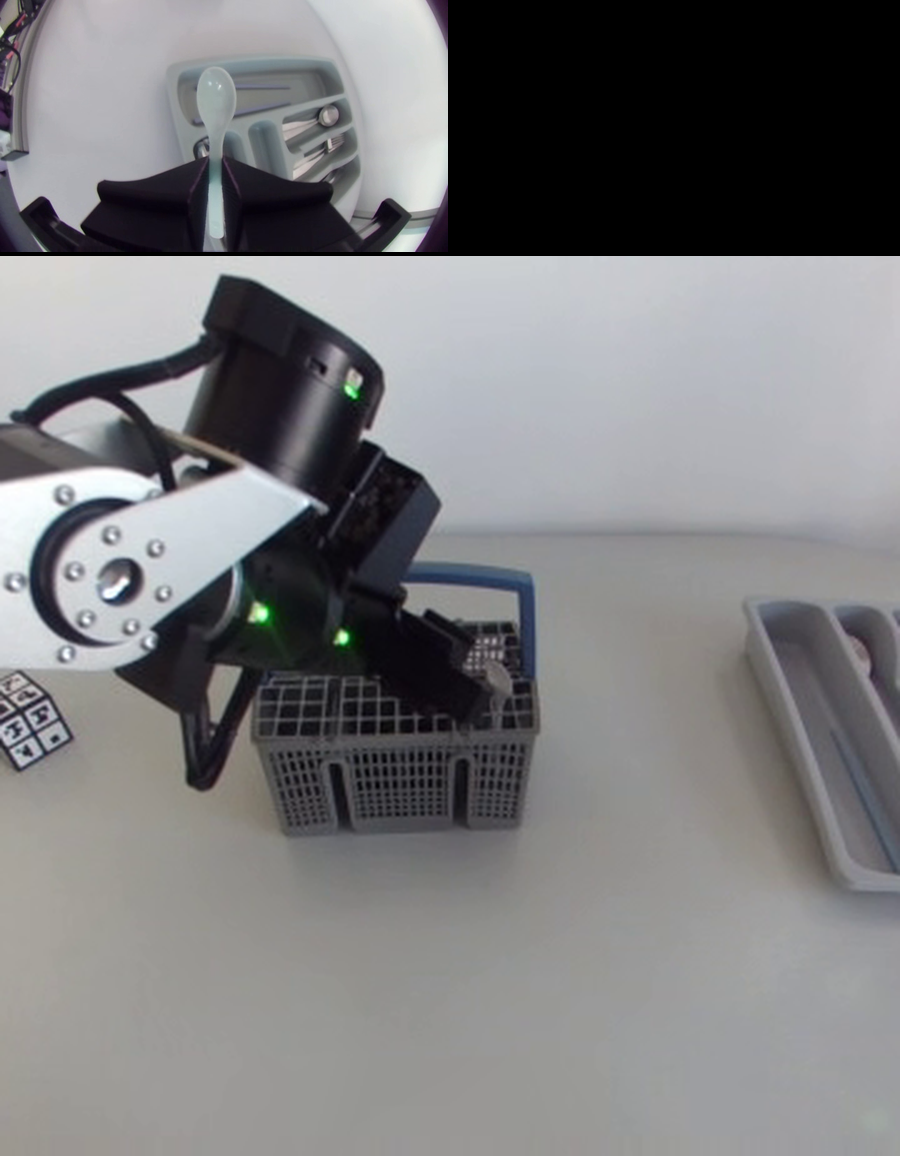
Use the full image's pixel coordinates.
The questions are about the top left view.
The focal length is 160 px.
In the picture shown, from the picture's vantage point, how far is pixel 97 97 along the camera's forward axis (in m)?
0.17

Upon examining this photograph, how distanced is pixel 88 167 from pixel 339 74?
0.48m

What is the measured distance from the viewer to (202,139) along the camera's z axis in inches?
6.81

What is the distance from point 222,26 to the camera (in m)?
0.26

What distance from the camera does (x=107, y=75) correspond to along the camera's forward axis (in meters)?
0.18

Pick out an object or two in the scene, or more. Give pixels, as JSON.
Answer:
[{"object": "tray", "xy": [183, 92]}, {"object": "spoon", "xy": [215, 98]}]

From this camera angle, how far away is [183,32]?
9.08 inches

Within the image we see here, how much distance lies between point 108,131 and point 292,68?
1.049 feet

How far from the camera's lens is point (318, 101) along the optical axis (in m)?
0.23

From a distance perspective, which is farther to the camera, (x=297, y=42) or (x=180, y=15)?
(x=297, y=42)

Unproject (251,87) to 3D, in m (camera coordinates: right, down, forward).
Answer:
(0.054, -0.047, 0.244)

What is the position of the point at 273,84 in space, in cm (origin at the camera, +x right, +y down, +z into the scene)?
(9.8, -5.9, 26.4)

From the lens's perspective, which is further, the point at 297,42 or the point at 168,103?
the point at 297,42

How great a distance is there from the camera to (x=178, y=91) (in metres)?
0.18

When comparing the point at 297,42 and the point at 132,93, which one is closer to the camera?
the point at 132,93

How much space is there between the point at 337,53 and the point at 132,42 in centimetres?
61.4

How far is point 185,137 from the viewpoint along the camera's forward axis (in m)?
0.17

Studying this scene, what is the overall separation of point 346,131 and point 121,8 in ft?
1.72
